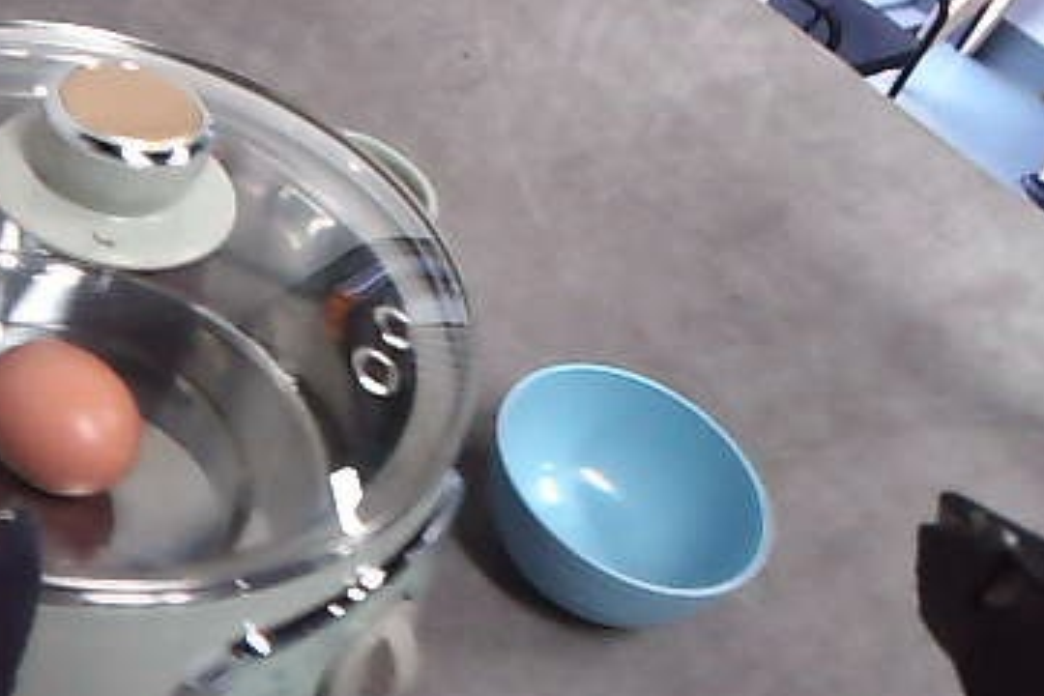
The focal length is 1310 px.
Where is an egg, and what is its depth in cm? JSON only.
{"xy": [62, 419], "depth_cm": 44.7}
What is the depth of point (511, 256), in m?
0.708
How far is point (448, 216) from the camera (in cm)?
71.5
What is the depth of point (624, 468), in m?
0.571
